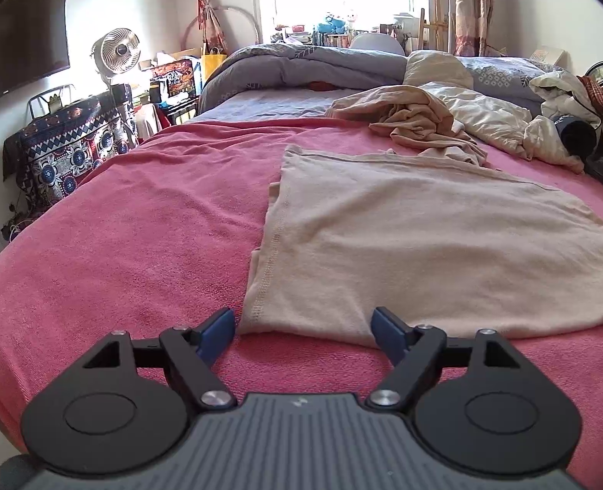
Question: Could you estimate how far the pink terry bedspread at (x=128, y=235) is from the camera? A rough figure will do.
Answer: 9 in

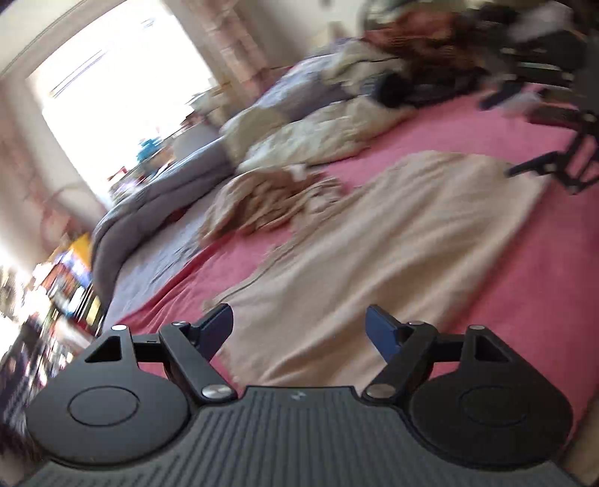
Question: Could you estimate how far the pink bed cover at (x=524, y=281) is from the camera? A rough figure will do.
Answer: 7 in

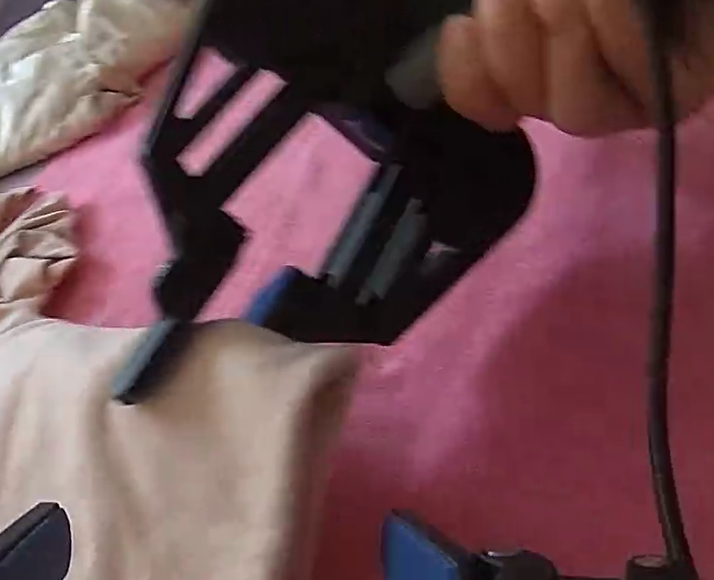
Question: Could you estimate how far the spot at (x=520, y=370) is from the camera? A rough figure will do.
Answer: 9 in

